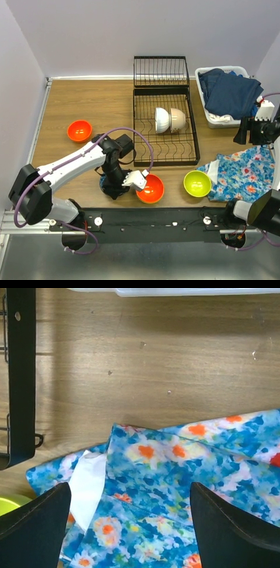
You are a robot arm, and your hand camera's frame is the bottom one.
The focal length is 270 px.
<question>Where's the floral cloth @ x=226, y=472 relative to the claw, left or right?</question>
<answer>I'm going with right.</answer>
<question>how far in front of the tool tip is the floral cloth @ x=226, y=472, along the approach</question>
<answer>Roughly 89 mm.</answer>
